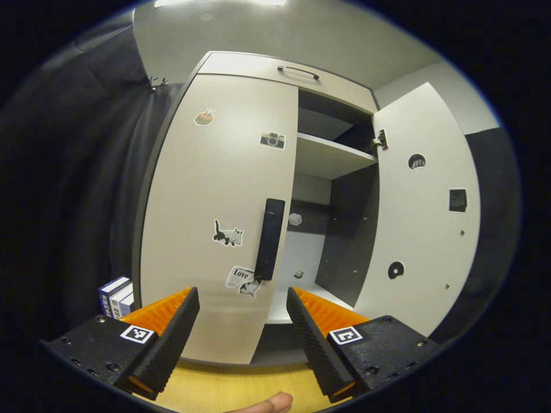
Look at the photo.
> Work out how far the shelves at (331, 158) is from the camera's viewpoint.
[A] 47.0cm [B] 21.6cm
[A] 47.0cm
> Work out how far the dark vertical handle at (270, 238) is from the camera's viewpoint.
[A] 27.5cm [B] 13.3cm
[A] 27.5cm
> Work out how far pixel (159, 139) is from the camera's viewpoint.
[A] 42.3cm [B] 67.4cm [C] 107.3cm [D] 26.6cm
[D] 26.6cm
> Work out how far the cat at (228, 234) is from the camera's viewpoint.
[A] 29.1cm [B] 16.5cm
[A] 29.1cm
> Work out how far pixel (317, 297) is from the camera's viewpoint.
[A] 25.8cm [B] 12.3cm [C] 37.3cm [D] 17.9cm
[B] 12.3cm
